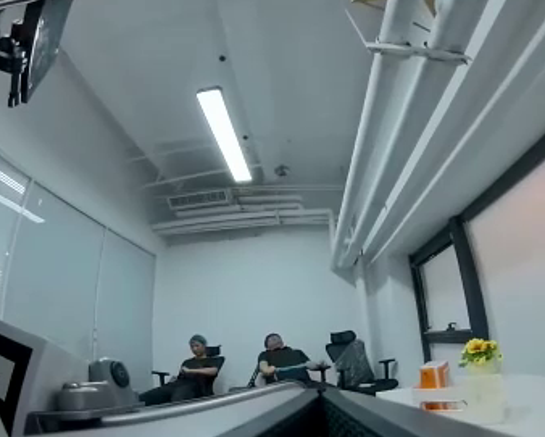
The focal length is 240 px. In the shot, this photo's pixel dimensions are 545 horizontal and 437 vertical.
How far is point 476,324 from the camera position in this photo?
3.827ft

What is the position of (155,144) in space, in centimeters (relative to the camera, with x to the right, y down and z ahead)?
(-153.2, -99.4, 319.8)

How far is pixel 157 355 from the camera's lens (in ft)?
10.543

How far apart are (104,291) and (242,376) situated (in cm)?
209.8

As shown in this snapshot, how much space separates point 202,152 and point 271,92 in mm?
1285

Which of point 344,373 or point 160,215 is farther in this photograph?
point 160,215

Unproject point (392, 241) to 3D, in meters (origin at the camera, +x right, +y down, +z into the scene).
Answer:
(1.204, 0.197, 2.257)

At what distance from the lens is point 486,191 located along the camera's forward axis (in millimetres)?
1182

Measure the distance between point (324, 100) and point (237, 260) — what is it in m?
2.523

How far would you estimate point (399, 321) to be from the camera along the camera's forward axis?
6.895ft

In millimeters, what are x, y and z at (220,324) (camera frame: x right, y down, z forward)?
(-808, 1503, 3339)

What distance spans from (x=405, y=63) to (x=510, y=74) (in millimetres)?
450

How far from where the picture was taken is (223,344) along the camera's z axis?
3203mm

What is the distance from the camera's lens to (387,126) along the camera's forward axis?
1.291 m

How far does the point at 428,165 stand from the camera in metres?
1.391

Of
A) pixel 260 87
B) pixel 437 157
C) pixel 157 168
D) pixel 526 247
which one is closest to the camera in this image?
pixel 526 247

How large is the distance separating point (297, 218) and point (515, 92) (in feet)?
10.141

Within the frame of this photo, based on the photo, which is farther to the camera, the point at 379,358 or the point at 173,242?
the point at 173,242

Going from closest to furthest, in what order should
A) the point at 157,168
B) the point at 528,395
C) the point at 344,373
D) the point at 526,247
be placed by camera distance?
the point at 528,395 < the point at 526,247 < the point at 344,373 < the point at 157,168

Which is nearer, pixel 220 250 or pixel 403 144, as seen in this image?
pixel 403 144

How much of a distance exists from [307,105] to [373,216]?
1.430m

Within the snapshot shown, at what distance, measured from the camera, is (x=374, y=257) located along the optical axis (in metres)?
2.905

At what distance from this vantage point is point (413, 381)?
5.938ft
